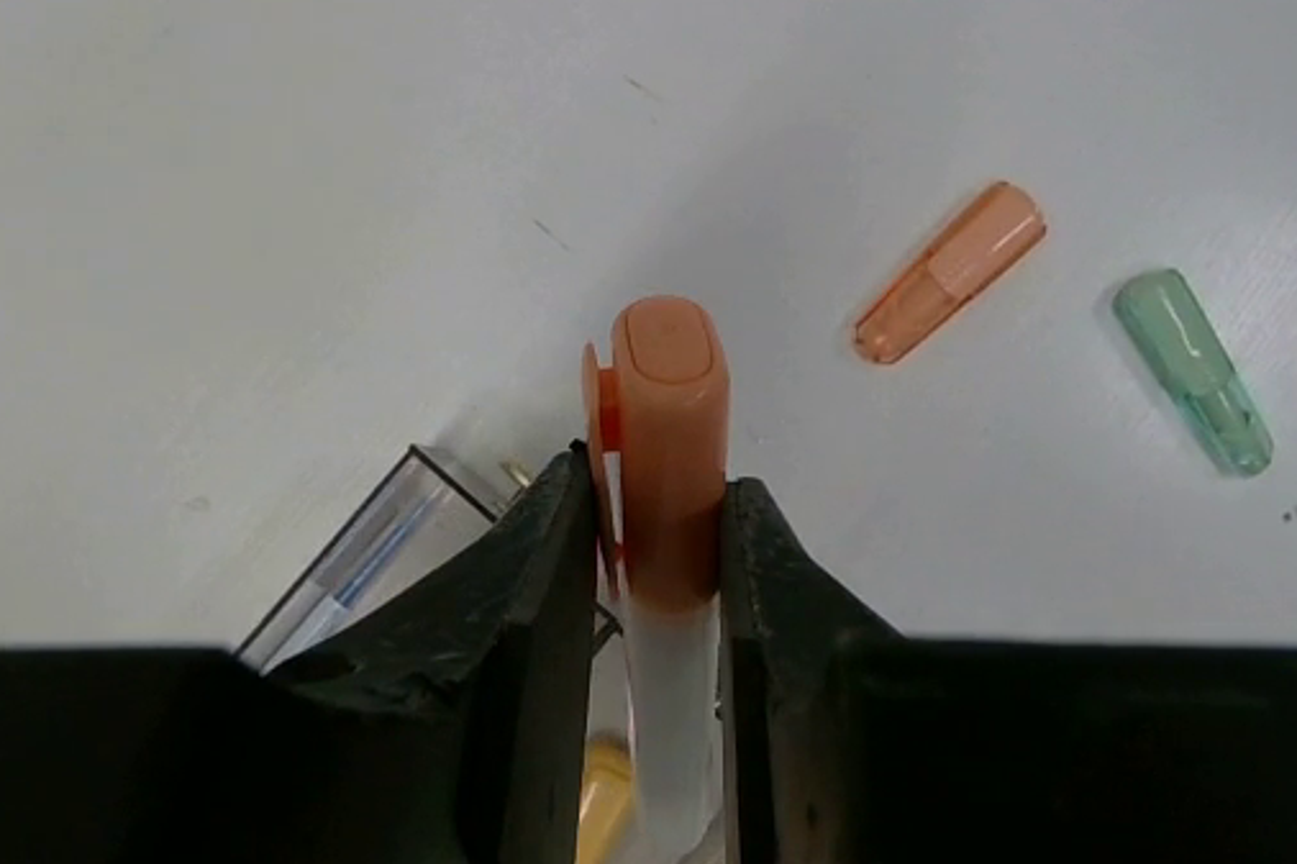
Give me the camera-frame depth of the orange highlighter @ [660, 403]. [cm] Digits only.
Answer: 12.2
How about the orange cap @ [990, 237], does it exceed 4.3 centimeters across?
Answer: no
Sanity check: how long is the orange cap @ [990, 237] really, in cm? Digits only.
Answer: 8.7
